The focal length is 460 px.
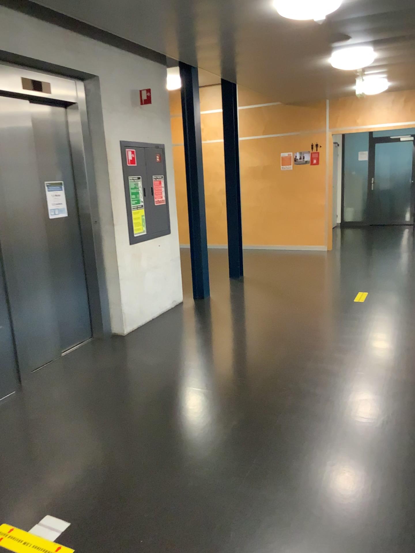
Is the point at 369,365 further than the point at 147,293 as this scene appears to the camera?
No

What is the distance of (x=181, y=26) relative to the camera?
3455 millimetres

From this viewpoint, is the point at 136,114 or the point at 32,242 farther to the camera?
the point at 136,114

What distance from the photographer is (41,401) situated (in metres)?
3.07

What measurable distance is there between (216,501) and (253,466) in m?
0.31

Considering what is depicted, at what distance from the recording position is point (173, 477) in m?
2.25

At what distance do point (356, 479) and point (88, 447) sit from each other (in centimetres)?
141

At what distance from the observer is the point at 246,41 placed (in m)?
3.93

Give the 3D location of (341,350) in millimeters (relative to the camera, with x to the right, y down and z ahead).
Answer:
(1090, 643, 3707)

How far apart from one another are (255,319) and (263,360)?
99 cm

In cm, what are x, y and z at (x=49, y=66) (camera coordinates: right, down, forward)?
(-119, -154, 347)

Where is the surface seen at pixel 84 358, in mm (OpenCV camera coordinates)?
(-1014, 731, 3805)

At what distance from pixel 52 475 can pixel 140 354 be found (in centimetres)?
162

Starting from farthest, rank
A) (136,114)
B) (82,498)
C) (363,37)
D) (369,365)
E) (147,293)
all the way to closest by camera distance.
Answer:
(147,293)
(136,114)
(363,37)
(369,365)
(82,498)

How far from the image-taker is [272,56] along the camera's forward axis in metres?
4.47

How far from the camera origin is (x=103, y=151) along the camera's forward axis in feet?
13.3

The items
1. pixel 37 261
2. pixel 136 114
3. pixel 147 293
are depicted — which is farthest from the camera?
pixel 147 293

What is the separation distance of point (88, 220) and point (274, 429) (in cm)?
252

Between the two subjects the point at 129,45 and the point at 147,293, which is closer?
the point at 129,45

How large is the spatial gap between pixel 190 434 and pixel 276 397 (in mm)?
671

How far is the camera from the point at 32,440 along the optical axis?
103 inches

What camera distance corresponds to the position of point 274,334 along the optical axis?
162 inches

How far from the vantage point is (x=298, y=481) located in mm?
2162
